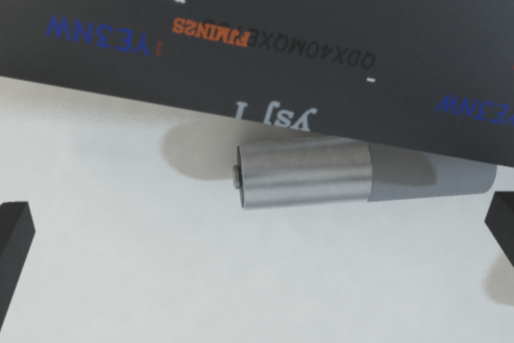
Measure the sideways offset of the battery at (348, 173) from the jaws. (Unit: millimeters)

17 mm right.

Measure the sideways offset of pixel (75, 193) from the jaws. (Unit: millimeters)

39 mm left.

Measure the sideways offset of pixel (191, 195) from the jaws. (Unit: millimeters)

13 mm left.

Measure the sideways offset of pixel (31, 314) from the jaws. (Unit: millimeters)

57 mm left.

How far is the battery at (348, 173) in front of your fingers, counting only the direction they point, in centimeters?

0.9 cm.

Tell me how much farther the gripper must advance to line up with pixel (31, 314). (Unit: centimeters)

2.2 cm.

